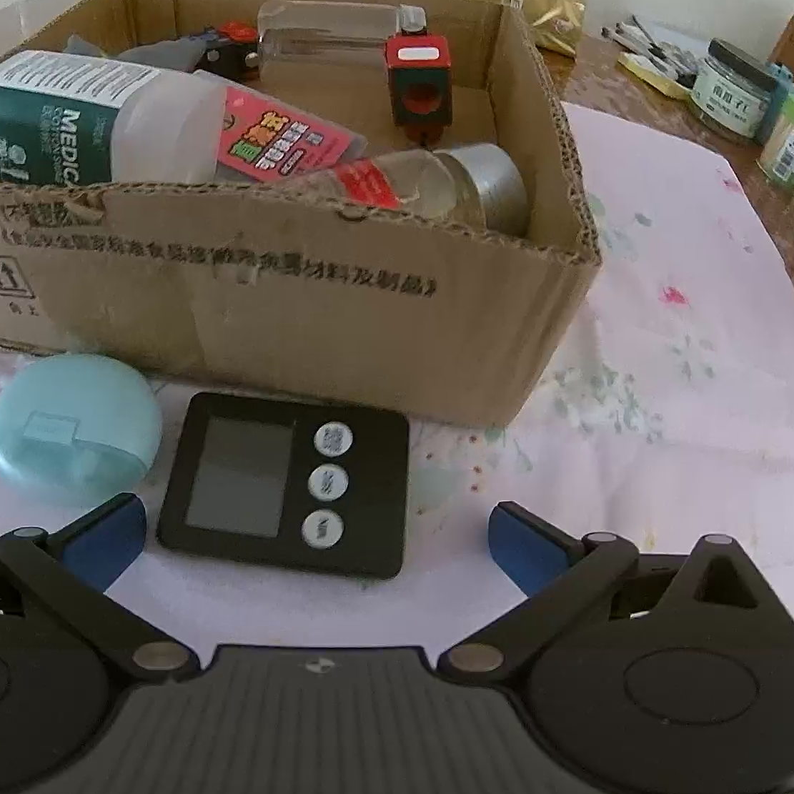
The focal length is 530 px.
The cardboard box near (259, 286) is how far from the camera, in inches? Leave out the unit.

5.0

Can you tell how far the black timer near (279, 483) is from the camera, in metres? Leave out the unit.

0.149

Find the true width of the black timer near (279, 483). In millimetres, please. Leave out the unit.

68

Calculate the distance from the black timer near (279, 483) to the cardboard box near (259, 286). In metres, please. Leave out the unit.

0.057

